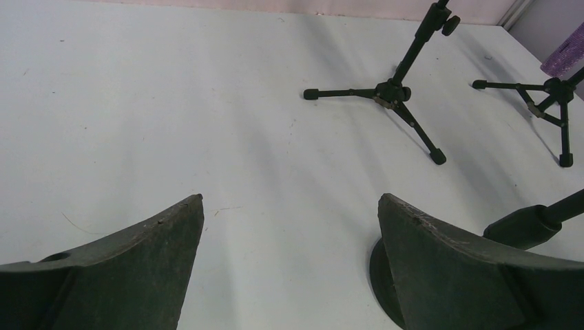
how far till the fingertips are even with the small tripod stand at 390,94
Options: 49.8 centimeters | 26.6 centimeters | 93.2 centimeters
26.6 centimeters
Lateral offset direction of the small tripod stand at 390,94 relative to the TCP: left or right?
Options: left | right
right
